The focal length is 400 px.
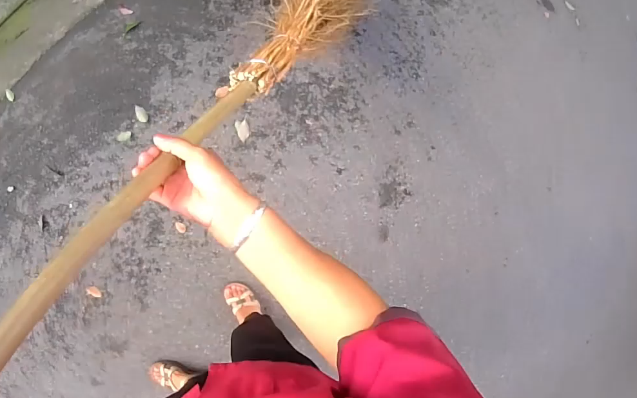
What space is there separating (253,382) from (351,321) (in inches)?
6.91

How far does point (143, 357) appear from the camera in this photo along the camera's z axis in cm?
116.2

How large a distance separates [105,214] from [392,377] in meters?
0.285

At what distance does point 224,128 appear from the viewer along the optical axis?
4.188 ft

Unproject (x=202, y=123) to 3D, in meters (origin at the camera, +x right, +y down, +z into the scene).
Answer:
(-0.140, -0.096, 0.473)

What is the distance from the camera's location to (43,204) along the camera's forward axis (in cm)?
112.1

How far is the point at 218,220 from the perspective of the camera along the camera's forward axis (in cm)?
39.8

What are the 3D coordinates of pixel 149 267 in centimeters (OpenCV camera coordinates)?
(-54.4, 21.4, 118.7)

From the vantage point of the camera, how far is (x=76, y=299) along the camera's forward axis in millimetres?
1126

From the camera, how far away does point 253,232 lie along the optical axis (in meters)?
0.395

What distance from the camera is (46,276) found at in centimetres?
26.5

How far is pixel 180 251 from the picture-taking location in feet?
4.046

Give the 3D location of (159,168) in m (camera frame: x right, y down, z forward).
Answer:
(-0.168, -0.036, 0.404)

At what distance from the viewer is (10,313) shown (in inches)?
8.96

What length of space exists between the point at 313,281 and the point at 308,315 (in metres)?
0.034
